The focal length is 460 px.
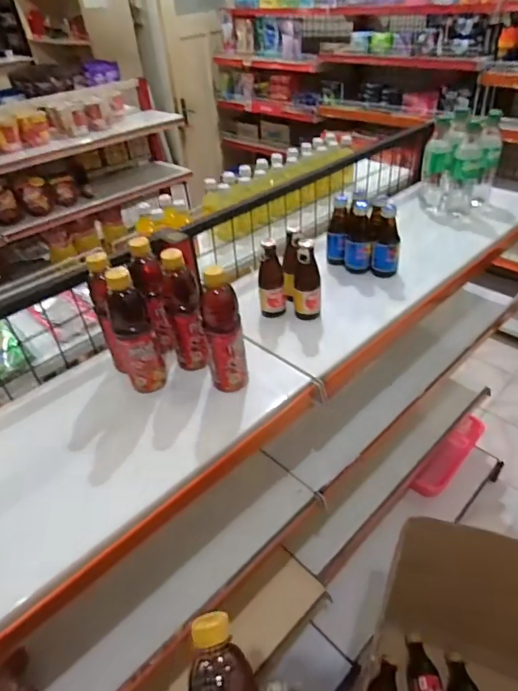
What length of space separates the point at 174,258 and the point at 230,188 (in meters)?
0.467

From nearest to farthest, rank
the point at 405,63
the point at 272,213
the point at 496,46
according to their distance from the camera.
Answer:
the point at 272,213
the point at 496,46
the point at 405,63

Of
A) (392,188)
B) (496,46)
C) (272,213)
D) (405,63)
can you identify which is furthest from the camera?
(405,63)

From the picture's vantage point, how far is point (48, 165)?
184.7cm

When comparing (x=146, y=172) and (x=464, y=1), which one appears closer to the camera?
(x=464, y=1)

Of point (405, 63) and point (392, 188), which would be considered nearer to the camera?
point (392, 188)

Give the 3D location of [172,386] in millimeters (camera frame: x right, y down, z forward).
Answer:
(-134, 63, 714)

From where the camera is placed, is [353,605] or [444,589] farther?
[353,605]

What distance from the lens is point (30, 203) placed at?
1784mm

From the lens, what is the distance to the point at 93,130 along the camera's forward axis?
1.934m

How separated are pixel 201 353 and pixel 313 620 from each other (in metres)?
0.975

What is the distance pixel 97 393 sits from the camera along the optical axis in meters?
0.700

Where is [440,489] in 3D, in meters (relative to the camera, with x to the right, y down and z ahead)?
(0.635, 0.503, 1.595)

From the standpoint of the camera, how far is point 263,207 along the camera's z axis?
923mm

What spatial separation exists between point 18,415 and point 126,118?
1.774 m

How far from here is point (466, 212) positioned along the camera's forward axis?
1.031 metres

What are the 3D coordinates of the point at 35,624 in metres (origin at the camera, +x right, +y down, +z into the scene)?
(-0.230, 0.287, 0.477)

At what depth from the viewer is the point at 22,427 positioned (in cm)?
71.7

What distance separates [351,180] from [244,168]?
260 mm

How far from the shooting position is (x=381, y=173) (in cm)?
115.1

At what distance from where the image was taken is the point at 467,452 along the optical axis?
1622 mm

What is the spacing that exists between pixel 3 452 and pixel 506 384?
2.124 m

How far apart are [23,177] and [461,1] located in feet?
6.320
